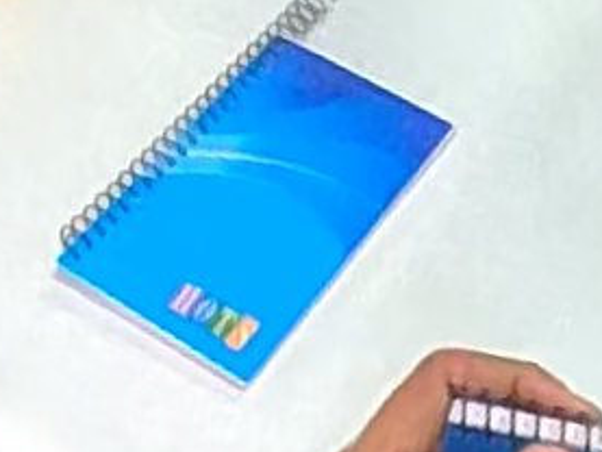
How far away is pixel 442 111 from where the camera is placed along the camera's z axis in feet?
1.738

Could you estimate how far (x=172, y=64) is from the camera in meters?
0.538

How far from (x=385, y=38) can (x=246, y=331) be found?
13.8cm

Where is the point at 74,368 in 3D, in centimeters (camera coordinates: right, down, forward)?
(-7.4, 4.6, 47.6)

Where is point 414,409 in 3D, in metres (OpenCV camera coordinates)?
(0.030, 0.049, 0.387)

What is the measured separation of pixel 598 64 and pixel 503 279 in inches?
4.19

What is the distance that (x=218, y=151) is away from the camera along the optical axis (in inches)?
20.29

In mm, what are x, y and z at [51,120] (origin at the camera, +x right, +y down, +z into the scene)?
(-91, -38, 522)

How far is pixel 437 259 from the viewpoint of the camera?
494mm

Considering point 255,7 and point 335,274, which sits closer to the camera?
point 335,274

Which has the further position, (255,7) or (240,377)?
(255,7)

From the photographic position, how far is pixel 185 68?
536mm

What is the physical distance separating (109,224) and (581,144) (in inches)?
6.81

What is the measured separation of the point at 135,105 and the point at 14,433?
12.4cm

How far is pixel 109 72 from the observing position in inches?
21.05

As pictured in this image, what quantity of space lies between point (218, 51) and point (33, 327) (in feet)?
0.430

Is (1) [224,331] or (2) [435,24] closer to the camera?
(1) [224,331]

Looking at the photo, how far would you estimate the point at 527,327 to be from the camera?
48.2 centimetres

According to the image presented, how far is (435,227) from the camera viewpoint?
0.501 m

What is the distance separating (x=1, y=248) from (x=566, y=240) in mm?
195

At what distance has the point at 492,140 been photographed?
1.712 ft
